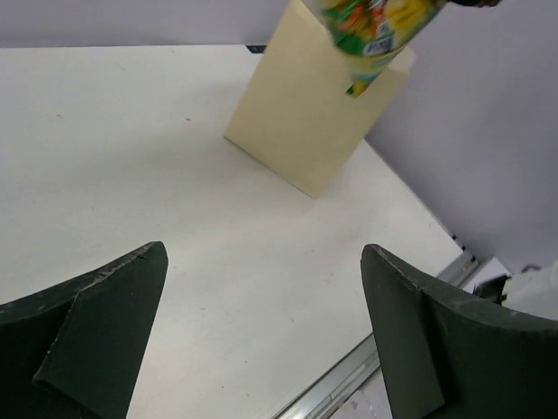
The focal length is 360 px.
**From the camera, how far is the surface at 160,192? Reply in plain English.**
In this image, the depth of the surface at 160,192 is roughly 0.538 m.

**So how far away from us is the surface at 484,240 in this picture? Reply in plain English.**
The surface at 484,240 sits 0.778 m from the camera.

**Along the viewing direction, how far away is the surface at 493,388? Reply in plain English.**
The range from the camera to the surface at 493,388 is 0.062 m.

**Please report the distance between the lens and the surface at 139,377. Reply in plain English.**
The distance between the camera and the surface at 139,377 comes out to 0.389 m.

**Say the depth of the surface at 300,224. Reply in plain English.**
The image puts the surface at 300,224 at a depth of 0.610 m.

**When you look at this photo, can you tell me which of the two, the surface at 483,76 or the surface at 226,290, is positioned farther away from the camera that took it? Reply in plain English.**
For the surface at 483,76 versus the surface at 226,290, the deeper object is the surface at 483,76.

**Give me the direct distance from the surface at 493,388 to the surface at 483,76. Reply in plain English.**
Taking depth into account, the surface at 493,388 and the surface at 483,76 are 0.772 m apart.

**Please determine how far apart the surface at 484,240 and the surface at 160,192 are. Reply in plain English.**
The surface at 484,240 and the surface at 160,192 sit about 0.679 m from each other.

